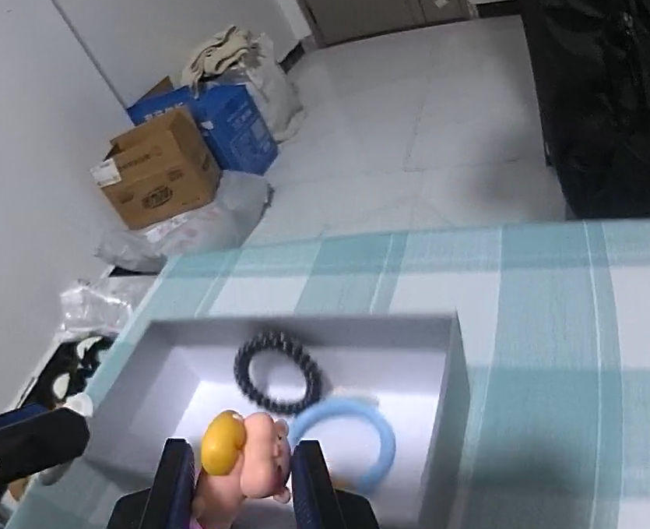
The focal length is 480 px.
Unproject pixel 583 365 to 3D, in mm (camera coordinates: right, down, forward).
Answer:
(139, 47, 225)

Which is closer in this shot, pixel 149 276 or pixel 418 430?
pixel 418 430

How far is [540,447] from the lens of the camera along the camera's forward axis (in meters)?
0.202

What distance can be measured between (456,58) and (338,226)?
108.1 centimetres

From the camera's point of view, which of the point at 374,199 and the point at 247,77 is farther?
the point at 247,77

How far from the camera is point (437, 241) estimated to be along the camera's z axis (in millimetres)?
343

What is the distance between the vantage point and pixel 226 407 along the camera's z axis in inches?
11.26

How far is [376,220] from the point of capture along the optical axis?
44.53 inches

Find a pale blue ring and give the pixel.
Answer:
(370,424)

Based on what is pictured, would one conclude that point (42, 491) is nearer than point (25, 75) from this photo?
Yes

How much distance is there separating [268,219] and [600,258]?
1073 mm

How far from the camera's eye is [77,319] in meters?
1.070

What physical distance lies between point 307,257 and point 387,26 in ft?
7.603

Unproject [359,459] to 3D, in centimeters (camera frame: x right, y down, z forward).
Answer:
(1.9, 9.6, 22.7)

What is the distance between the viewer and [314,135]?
159.3 cm

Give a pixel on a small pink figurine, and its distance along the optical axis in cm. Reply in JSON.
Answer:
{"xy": [245, 463], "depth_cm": 10.6}

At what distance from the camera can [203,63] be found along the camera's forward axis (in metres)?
1.397

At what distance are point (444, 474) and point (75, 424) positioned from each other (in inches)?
5.57

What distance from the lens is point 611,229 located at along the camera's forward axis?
28.7 cm
